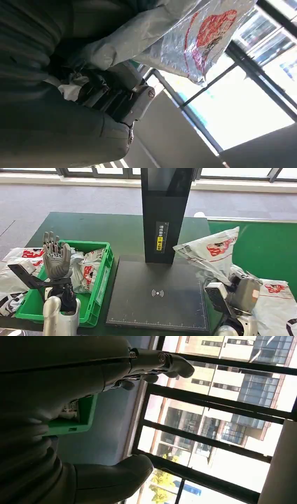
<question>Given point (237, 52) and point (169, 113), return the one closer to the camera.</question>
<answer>Point (237, 52).</answer>
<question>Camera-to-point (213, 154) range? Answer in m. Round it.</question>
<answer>2.5 metres.</answer>
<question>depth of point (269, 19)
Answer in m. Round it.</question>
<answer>2.0 metres.</answer>
